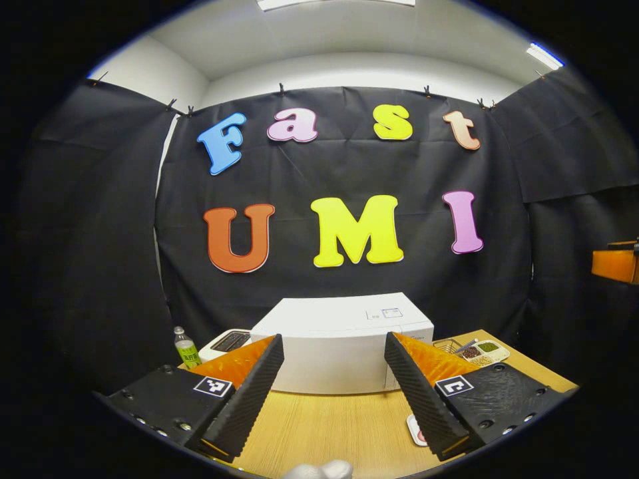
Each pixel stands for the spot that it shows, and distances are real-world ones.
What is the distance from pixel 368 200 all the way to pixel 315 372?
66.8 cm

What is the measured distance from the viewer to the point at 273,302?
0.75 metres

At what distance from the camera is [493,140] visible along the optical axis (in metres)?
0.69

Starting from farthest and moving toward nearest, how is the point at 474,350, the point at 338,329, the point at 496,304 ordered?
the point at 496,304 → the point at 474,350 → the point at 338,329

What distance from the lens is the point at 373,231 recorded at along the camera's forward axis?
0.77 metres

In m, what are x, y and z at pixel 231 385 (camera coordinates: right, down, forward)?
(-0.044, 0.077, 0.071)

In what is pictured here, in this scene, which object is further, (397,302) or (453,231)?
(453,231)

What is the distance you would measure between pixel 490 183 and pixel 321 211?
2.553ft

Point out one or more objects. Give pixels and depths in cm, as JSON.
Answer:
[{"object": "closed microwave", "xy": [341, 342], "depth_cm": 37.0}]

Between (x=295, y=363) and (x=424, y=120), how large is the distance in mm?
1166

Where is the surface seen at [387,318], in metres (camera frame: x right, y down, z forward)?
(0.144, 0.196, 0.417)

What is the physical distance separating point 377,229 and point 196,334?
0.92 meters

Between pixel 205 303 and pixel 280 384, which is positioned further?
pixel 205 303

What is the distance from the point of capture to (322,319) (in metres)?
0.45

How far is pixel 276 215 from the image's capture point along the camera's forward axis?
78.6 cm

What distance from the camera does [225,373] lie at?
8.6 cm

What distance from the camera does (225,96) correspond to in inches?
32.88

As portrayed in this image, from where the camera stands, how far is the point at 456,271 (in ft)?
2.33
